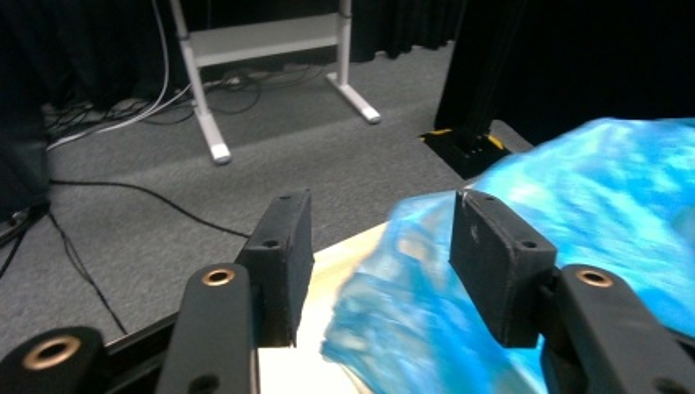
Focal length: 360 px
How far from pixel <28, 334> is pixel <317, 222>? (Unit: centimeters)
Around 87.9 cm
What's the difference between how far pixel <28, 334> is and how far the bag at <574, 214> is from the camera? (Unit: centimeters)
Around 82.5 cm
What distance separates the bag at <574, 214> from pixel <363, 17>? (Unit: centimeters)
Around 215.0 cm
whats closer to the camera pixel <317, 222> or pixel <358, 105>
Pixel <317, 222>
